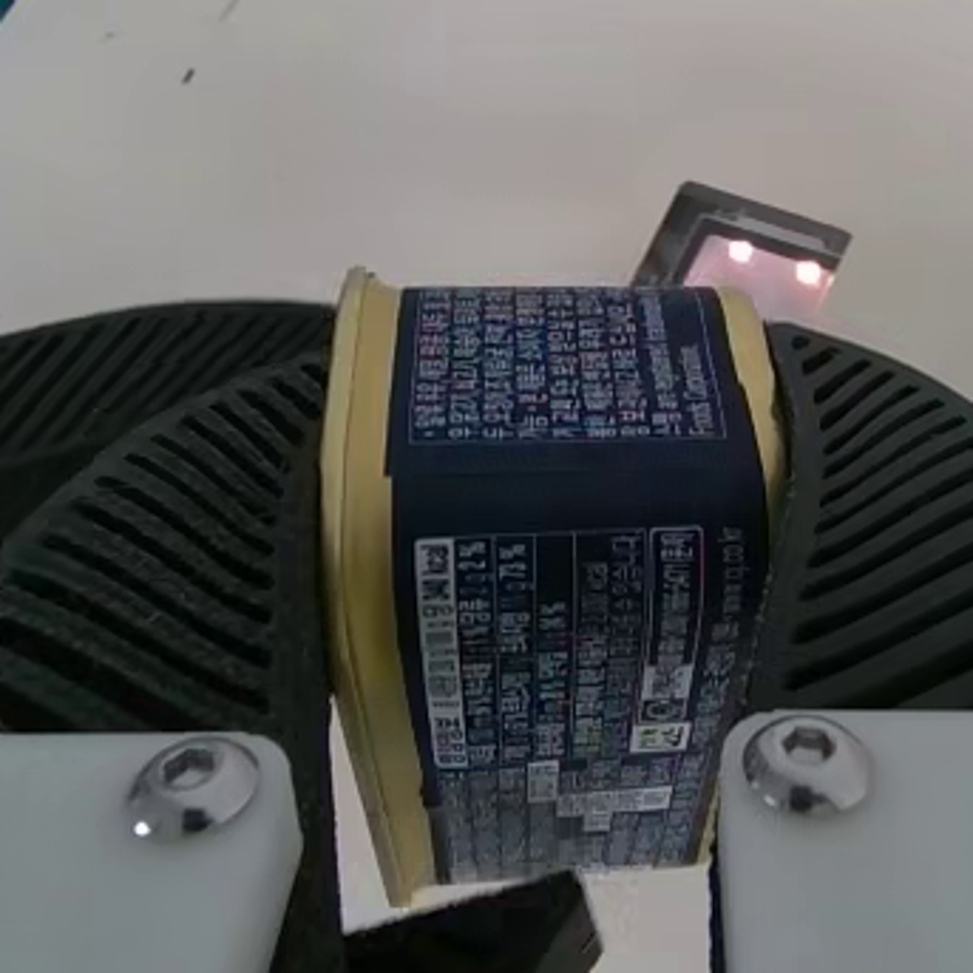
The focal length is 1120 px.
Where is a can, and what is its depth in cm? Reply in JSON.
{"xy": [554, 460], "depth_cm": 10.4}
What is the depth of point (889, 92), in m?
0.370
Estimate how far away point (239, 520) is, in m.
0.094
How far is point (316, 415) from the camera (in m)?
0.109
